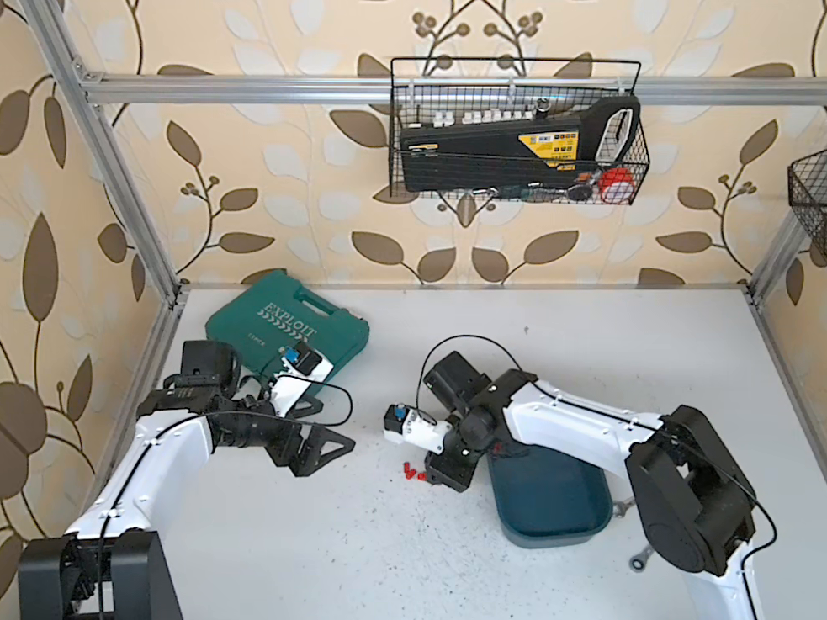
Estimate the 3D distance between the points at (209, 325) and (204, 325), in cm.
0.8
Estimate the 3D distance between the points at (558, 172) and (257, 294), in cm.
59.6
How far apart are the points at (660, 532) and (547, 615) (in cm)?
35.0
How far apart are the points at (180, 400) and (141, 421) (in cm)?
4.5
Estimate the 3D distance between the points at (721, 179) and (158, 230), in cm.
102.6
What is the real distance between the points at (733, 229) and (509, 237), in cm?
41.6
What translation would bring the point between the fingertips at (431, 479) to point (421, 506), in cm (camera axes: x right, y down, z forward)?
-1.4, 4.0, -0.6
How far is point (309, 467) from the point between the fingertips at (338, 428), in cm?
10.2
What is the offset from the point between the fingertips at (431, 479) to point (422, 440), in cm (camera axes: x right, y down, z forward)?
-1.2, -7.3, -8.6
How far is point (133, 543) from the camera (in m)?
0.464
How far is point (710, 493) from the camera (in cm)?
56.5
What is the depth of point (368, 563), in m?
0.891
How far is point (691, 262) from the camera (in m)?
1.210
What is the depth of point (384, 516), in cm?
93.6
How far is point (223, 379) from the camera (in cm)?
72.7
